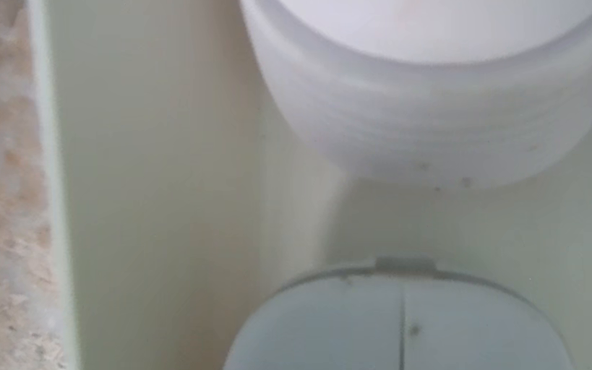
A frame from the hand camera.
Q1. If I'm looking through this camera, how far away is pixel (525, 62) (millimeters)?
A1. 58 millimeters, roughly.

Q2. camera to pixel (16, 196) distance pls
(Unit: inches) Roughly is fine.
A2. The depth is 4 inches.

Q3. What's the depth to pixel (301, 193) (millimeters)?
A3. 96 millimeters, roughly.

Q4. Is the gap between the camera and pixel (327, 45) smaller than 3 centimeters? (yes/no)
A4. No.

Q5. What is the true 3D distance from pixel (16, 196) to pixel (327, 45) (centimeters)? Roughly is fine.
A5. The distance is about 8 centimeters.

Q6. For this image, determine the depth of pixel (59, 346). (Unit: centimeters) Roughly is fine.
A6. 12 centimeters or so.

